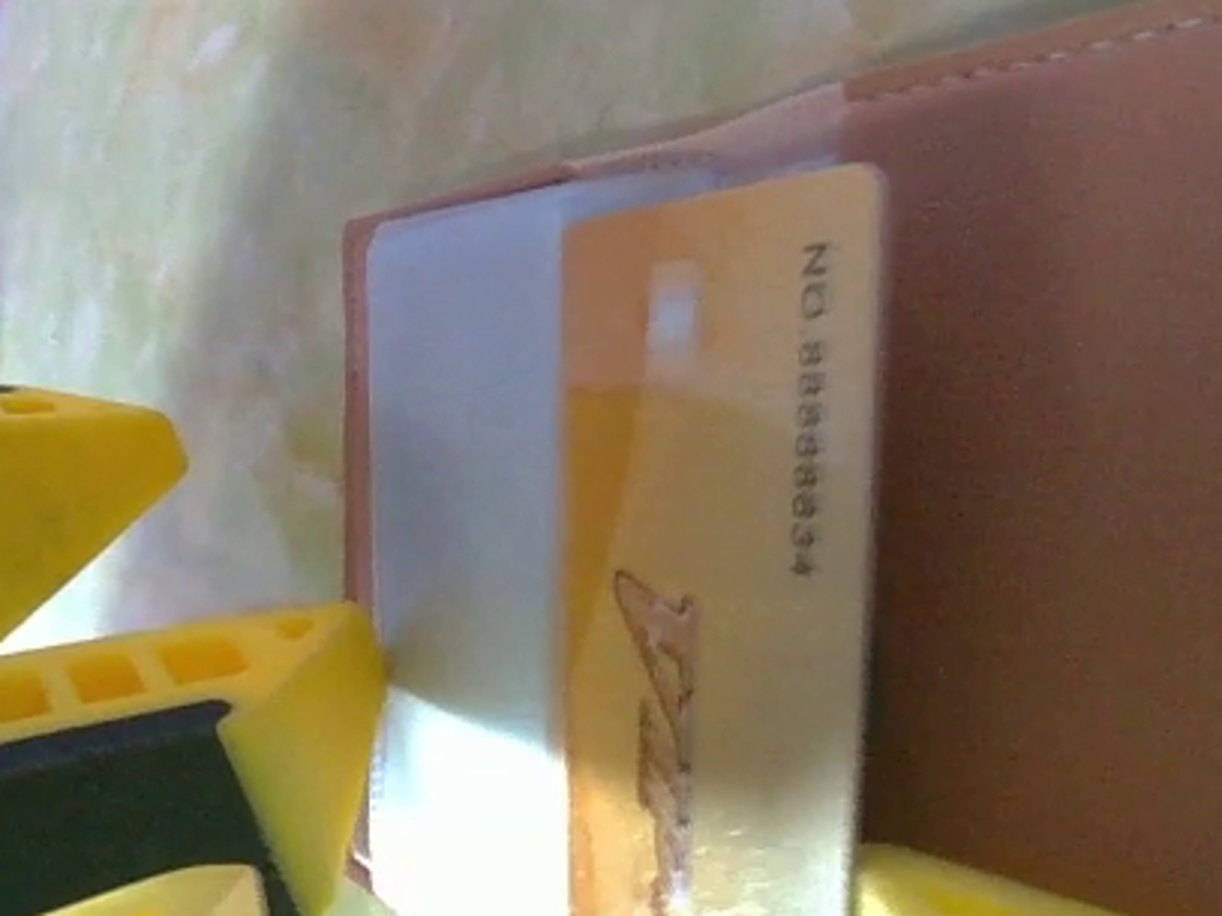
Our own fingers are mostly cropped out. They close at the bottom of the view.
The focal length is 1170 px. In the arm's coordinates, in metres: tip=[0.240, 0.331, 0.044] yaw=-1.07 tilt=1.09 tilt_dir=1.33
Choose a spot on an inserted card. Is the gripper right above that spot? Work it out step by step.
Inserted card: at (725, 575)
Going straight down, the gripper lands at: (691, 889)
Offset right in the picture ≈ 0.011 m
Offset up in the picture ≈ 0.026 m
Picture right, in the arm's axes = (cos(yaw), sin(yaw)) = (cos(-1.07), sin(-1.07)) = (0.480, -0.877)
Picture up, in the arm's axes = (-sin(yaw), cos(yaw)) = (0.877, 0.480)
Move = offset right * picture right + offset up * picture up = 0.011 * (0.480, -0.877) + 0.026 * (0.877, 0.480) = (0.028, 0.003) m
Target = tip + move = (0.240, 0.331) + (0.028, 0.003) = (0.268, 0.334) m
Length of the move = sqrt(0.028^2 + 0.003^2) = 0.028 m
Lined up (within 0.02 m)? 0.028 >= 0.02, so no
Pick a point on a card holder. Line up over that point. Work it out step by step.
Card holder: at (1175, 421)
Going straight down, the gripper lands at: (691, 889)
Offset right in the picture ≈ 0.039 m
Offset up in the picture ≈ 0.034 m
Picture right, in the arm's axes = (cos(yaw), sin(yaw)) = (cos(-1.07), sin(-1.07)) = (0.480, -0.877)
Picture up, in the arm's axes = (-sin(yaw), cos(yaw)) = (0.877, 0.480)
Move = offset right * picture right + offset up * picture up = 0.039 * (0.480, -0.877) + 0.034 * (0.877, 0.480) = (0.049, -0.018) m
Target = tip + move = (0.240, 0.331) + (0.049, -0.018) = (0.289, 0.313) m
Length of the move = sqrt(0.049^2 + (-0.018)^2) = 0.052 m
Lined up already (within 0.02 m)? 0.052 >= 0.02, so no
